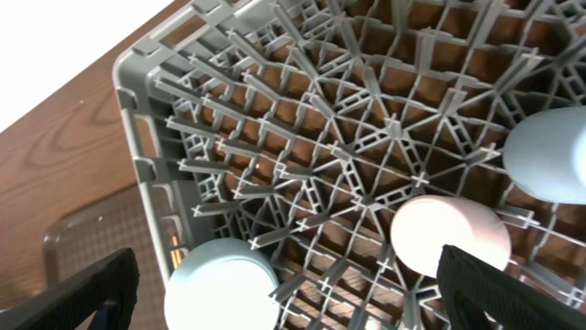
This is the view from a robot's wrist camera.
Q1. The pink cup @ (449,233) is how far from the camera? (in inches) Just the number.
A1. 8.2

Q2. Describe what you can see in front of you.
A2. I see a grey rack with rows of prongs, standing on a brown wood-grain surface. A pink cup-like item and two pale blue ones are in it. The dark tips of my gripper show at the lower left and lower right.

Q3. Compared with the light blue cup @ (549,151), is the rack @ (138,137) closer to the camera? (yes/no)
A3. No

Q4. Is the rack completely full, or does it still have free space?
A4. It still has free space.

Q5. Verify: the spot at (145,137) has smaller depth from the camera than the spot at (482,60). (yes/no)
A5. No

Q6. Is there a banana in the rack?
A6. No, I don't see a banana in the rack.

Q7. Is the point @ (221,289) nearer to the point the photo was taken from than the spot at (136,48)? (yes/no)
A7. Yes

